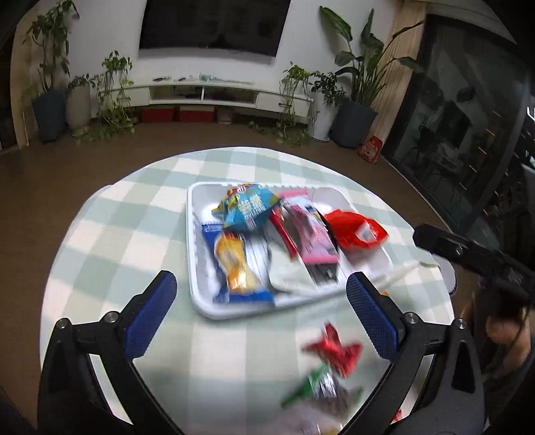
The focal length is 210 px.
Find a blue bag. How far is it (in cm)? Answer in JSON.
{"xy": [249, 211], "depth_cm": 24.3}
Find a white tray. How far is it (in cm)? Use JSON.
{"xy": [197, 294], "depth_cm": 17.5}
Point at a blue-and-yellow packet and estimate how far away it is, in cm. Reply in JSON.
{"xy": [234, 264], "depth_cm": 19.9}
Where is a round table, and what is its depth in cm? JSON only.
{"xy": [110, 234], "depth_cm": 23.0}
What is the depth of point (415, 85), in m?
1.713
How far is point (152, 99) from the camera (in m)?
1.464
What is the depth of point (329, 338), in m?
0.175
